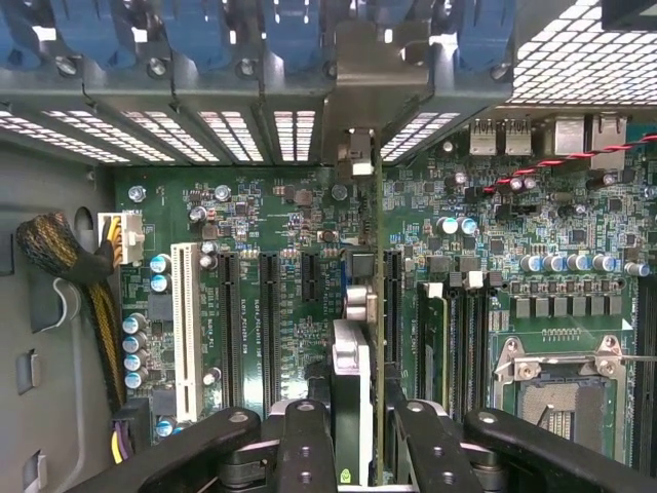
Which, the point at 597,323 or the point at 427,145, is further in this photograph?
the point at 597,323

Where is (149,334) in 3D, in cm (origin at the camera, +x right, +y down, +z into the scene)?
(-9.0, 4.2, 20.2)

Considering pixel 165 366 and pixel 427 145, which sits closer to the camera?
pixel 427 145

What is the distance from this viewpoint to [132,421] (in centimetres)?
18.7

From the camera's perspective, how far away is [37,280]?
149mm

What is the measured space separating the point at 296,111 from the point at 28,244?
99 millimetres

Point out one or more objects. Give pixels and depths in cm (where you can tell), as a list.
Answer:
- CPU socket [558, 395]: 21.8 cm
- gpu [351, 402]
- motherboard [299, 267]: 20.7 cm

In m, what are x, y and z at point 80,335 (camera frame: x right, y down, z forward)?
(-0.110, 0.037, 0.178)

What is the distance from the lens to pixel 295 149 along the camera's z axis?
166mm

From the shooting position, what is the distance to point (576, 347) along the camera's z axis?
22.0cm

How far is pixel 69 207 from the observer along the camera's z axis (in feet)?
0.559

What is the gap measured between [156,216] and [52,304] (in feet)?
0.207

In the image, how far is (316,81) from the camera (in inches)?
3.77

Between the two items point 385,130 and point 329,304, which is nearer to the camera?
point 385,130

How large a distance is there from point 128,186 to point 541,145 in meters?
0.203

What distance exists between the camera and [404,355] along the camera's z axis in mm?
213

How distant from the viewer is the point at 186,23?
0.078 m

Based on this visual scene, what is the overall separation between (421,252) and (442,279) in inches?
0.72
